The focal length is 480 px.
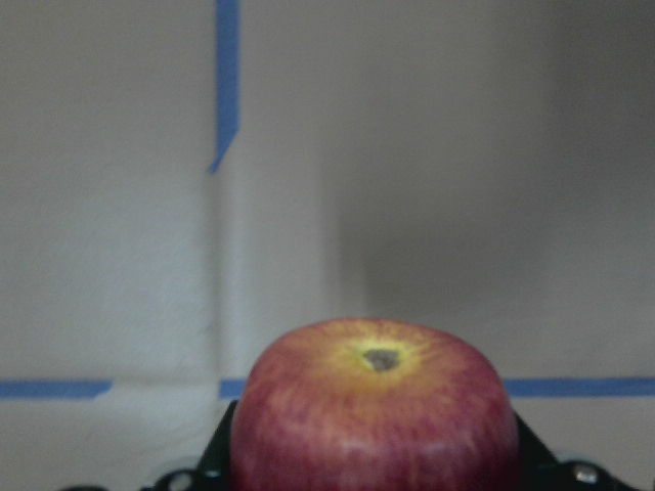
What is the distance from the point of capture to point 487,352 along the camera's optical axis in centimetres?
22.1

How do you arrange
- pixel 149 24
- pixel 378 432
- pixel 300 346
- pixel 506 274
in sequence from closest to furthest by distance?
pixel 378 432 → pixel 300 346 → pixel 149 24 → pixel 506 274

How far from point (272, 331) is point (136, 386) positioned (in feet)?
0.231

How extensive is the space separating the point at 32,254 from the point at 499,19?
22.5 cm

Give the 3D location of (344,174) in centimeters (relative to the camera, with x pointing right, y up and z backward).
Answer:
(0.6, 3.1, -20.5)

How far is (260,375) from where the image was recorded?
119mm

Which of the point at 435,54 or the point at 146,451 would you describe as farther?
the point at 146,451

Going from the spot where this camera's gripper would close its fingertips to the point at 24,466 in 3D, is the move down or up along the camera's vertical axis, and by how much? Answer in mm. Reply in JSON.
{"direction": "down", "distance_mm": 52}

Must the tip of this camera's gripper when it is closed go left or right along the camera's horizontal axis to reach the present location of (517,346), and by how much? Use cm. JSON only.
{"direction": "right", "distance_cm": 7.5}

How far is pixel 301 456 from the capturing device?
9.8cm

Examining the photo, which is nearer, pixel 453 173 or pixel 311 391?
pixel 311 391

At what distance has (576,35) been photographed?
0.635 feet

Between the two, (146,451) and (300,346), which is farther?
(146,451)

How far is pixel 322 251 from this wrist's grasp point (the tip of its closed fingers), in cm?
7.7

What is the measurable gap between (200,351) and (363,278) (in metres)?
0.083

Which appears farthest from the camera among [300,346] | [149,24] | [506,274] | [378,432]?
[506,274]

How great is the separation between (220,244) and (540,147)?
0.145m

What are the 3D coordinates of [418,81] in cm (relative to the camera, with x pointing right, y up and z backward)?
(3.7, 6.8, -19.7)

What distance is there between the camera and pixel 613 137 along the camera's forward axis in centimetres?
20.2

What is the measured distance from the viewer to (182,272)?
0.214 m

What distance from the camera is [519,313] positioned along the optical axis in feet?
0.713

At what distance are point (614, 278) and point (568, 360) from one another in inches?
1.69

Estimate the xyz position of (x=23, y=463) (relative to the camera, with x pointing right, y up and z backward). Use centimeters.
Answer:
(-15.2, -10.8, -23.3)

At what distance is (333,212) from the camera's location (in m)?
0.208

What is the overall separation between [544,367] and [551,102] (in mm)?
120

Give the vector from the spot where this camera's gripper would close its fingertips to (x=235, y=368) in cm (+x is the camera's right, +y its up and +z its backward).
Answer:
(-5.6, 0.0, -6.3)

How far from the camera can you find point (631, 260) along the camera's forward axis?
21.2 centimetres
